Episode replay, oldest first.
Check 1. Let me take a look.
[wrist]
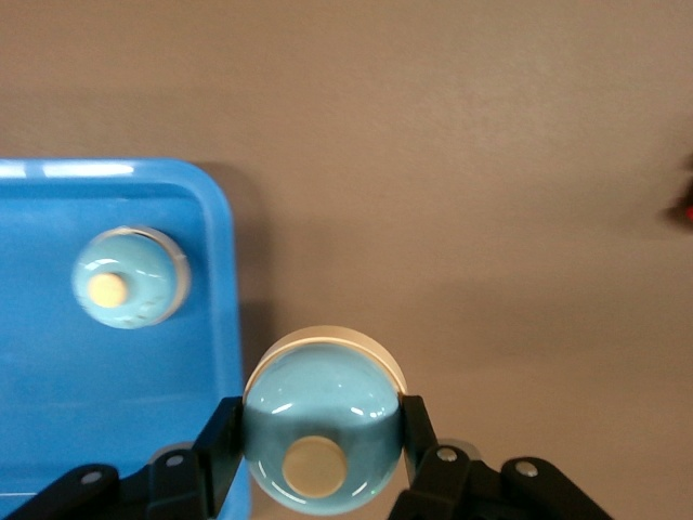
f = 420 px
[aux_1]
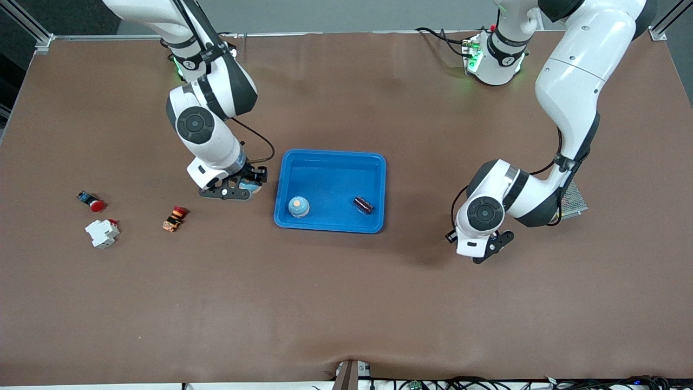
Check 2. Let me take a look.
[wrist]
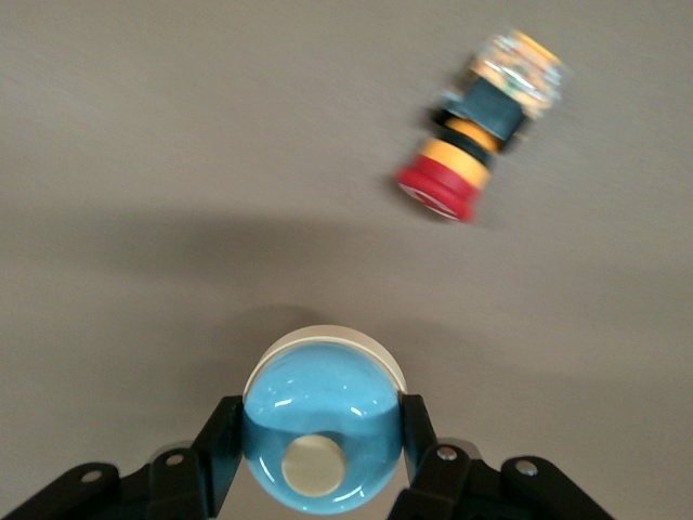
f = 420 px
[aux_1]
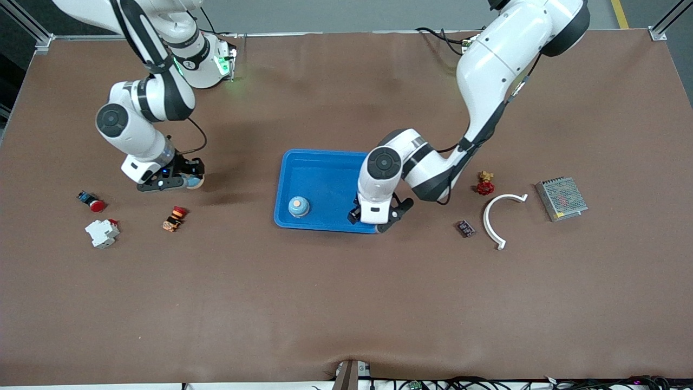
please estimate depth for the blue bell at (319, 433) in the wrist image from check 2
12.8 cm
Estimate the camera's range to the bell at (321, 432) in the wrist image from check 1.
13.2 cm
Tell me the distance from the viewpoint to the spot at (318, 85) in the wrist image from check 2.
19.8 cm
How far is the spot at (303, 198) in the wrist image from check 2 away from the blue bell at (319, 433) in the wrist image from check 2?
11.7 cm
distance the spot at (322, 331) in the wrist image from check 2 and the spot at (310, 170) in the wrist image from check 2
8.6 cm
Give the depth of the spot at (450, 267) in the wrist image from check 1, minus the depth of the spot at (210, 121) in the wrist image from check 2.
7.5 cm
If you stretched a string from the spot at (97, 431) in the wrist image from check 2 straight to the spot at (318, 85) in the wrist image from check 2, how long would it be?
22.3 cm
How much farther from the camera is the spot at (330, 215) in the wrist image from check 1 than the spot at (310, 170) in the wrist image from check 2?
6.3 cm
